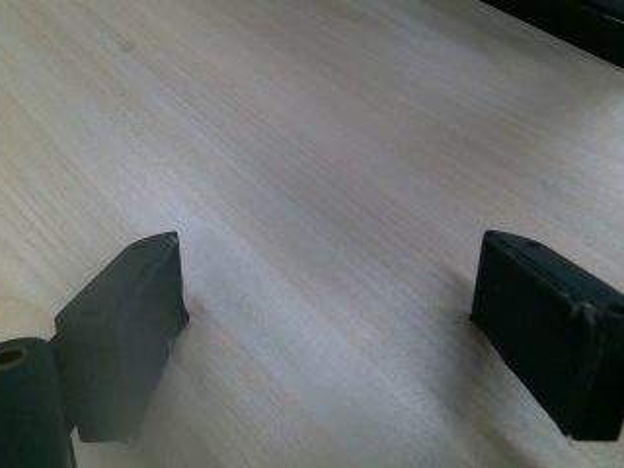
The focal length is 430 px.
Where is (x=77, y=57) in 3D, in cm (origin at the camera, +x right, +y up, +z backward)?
(-8.6, 6.5, -15.0)

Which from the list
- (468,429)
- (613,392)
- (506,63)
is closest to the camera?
(613,392)

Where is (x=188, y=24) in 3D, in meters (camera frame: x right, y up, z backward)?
(-0.048, 0.081, -0.161)

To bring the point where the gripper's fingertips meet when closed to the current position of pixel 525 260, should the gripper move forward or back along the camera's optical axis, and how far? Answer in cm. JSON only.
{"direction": "back", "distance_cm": 3.5}

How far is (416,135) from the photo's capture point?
0.135m

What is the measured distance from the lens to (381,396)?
0.315 ft

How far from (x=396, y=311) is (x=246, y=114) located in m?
0.079

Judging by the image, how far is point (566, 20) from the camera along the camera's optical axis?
0.154m

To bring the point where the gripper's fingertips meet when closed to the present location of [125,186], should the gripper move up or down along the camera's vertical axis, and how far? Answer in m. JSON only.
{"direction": "up", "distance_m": 0.021}

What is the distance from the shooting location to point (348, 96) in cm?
14.3

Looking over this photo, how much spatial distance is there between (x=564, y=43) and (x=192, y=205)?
14.5cm

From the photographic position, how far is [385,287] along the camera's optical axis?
10.9cm

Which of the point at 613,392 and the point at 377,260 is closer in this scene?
the point at 613,392

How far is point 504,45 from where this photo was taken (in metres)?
0.157

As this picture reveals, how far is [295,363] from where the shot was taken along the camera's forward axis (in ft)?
0.325

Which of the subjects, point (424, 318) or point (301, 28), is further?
point (301, 28)

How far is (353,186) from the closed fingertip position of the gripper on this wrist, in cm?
2.5

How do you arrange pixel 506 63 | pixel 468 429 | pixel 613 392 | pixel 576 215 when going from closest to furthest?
pixel 613 392 → pixel 468 429 → pixel 576 215 → pixel 506 63

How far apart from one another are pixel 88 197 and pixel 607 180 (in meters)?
0.152

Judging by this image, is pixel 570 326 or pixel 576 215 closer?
pixel 570 326

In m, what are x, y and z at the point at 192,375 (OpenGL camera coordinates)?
(-0.028, -0.033, -0.097)

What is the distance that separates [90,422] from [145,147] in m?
0.090

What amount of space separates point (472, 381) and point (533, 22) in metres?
0.137

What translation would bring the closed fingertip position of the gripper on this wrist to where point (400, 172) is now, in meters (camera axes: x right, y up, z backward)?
(0.023, 0.025, -0.015)

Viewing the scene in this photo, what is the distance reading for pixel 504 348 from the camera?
8.4 cm

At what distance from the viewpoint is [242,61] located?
151 millimetres

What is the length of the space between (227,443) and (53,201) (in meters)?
0.084
